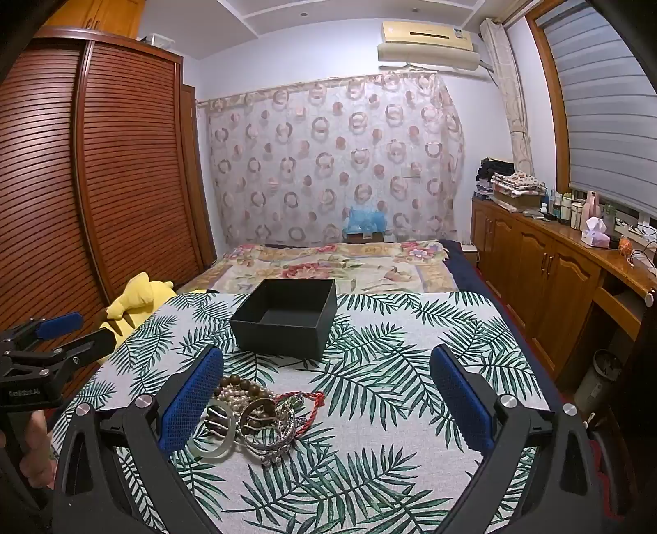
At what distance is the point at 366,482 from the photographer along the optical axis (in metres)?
0.169

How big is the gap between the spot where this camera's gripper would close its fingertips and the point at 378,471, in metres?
0.157

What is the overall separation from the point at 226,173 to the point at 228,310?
210.3 cm

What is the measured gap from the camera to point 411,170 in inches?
75.17

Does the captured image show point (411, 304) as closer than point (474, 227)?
Yes

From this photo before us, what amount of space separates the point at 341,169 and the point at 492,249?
1.395 meters

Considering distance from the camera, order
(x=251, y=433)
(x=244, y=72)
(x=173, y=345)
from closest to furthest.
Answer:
(x=251, y=433) → (x=173, y=345) → (x=244, y=72)

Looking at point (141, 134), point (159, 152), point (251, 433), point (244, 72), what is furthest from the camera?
point (244, 72)

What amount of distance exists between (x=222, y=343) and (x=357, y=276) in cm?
89.2

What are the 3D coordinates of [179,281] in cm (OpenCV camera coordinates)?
(-82.2, 2.4, 124.1)

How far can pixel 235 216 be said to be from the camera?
2291mm

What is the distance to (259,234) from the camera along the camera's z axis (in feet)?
7.667

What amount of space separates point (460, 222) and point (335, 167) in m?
1.206

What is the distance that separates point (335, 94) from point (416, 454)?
90.64 inches

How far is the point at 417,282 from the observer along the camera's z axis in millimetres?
1081

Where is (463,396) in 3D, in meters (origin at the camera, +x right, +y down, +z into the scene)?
(0.049, 0.043, 0.074)

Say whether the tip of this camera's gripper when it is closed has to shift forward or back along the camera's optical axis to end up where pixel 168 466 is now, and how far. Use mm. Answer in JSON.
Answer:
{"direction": "back", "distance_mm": 89}

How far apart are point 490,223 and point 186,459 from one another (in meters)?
2.114

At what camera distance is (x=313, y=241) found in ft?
7.537

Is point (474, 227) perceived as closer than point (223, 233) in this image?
Yes

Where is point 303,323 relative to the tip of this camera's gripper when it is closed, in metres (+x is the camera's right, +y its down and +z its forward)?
(-0.040, 0.037, 0.271)

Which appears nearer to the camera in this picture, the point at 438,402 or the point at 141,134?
the point at 438,402

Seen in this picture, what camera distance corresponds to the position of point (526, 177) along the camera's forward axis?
1.272m

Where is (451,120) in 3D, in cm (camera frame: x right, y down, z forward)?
(105.4, -132.4, 165.0)

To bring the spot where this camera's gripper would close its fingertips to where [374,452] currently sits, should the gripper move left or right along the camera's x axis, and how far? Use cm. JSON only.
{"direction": "right", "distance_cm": 4.4}

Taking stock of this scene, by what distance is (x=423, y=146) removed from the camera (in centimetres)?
179.8

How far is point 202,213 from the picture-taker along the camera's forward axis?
7.240 ft
